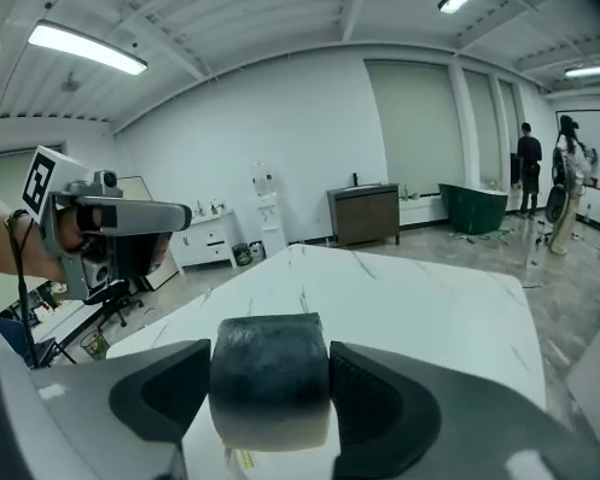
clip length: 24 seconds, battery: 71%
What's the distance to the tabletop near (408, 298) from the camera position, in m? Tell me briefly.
0.36 m, roughly.
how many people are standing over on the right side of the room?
there are two people standing there.
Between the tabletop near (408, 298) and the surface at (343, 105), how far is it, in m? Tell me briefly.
roughly 2.78 m
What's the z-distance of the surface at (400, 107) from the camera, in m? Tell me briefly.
It's roughly 2.40 m from the lens.
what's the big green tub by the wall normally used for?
taking a bath
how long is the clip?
the clip is 24 seconds long.
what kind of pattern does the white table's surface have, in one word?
marbled
